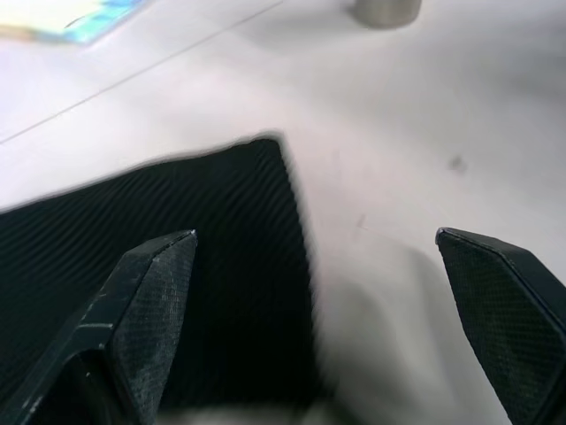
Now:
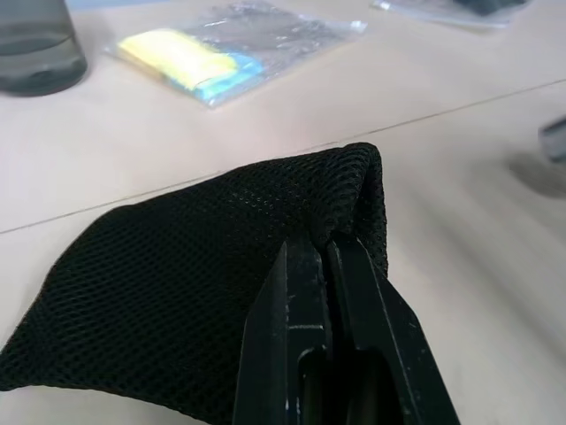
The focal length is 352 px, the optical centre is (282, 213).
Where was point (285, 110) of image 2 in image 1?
[160, 25]
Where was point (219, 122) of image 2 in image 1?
[99, 53]
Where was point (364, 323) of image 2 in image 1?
on the gripper
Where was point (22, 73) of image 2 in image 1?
out of view
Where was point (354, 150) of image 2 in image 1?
on the gripper
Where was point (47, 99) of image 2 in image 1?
out of view
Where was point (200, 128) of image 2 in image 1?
[81, 63]
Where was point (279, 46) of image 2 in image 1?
out of view
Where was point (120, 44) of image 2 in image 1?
out of view
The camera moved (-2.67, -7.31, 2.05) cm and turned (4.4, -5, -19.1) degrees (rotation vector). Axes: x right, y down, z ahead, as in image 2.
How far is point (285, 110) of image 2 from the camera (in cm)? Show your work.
In image 1: (160, 25)
Lens distortion: small
Without the rotation = (160, 25) rotated by (-4.4, 5, 19.1) degrees = (256, 38)
Parallax in y = 38 - 110 = -72 px
Pixels from centre = 38 - 213 = -175 px
Depth = (focal length * move down - pixels from centre * move ahead) / parallax = (352 * (-7.31) - (-175) * 2.05) / (-72) = (-2573.12 - (-358.75)) / (-72) = -2214.37 / (-72) = 30.8 cm
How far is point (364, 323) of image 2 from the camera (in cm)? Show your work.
In image 1: it moves with the camera, so can't triangulate
Depth by eye: about 6.0 cm
